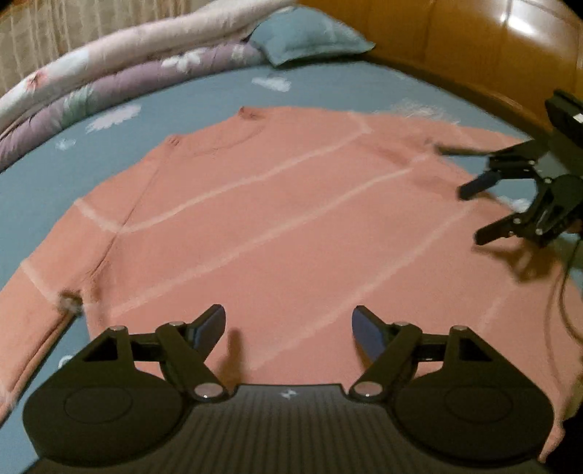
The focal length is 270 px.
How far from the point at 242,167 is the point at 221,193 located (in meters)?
0.054

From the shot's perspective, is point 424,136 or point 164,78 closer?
point 424,136

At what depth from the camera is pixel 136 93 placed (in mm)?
588

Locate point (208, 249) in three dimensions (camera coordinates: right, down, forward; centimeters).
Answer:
(-6.8, 0.3, 22.6)

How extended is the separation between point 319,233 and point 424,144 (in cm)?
24.8

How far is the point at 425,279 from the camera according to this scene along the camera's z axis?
0.205 m

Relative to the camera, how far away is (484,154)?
0.380 meters

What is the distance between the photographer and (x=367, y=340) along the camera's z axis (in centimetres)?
12.5

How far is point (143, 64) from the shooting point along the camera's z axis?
0.567 meters

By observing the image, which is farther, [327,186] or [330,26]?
[330,26]

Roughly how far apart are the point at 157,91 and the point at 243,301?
716 mm

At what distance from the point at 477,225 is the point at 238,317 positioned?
264 millimetres

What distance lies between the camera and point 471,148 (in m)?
0.375

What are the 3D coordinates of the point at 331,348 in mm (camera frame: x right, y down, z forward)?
(28, 68, 169)

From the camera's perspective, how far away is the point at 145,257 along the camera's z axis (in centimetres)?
21.8

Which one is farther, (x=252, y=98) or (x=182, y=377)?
(x=252, y=98)

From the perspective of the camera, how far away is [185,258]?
0.219m

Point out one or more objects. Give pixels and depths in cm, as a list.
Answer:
- blue pillow (310, 35): 67.7 cm
- salmon-pink striped sweater (276, 226): 24.5 cm
- blue patterned bed sheet (328, 87): 57.4 cm
- rolled quilts (120, 76): 53.6 cm
